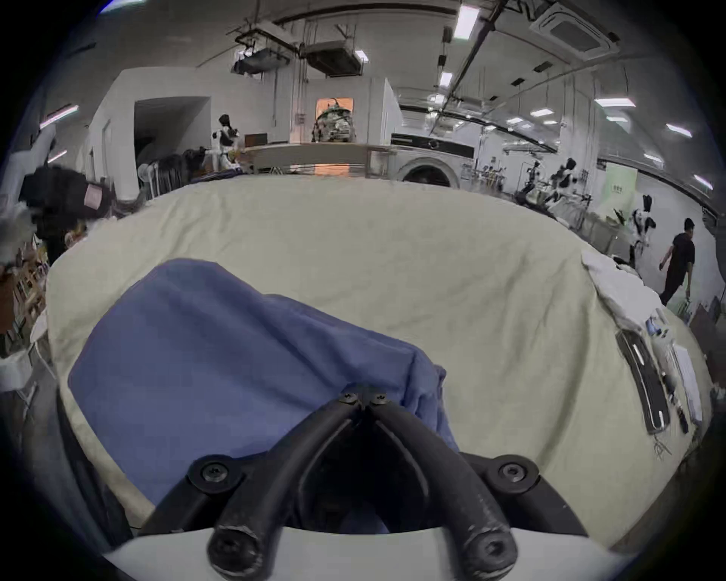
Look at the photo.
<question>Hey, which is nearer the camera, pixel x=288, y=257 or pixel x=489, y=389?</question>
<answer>pixel x=489, y=389</answer>
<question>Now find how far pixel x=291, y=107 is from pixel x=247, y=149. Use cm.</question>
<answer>567.6</answer>
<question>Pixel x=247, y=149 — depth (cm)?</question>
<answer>84.9</answer>
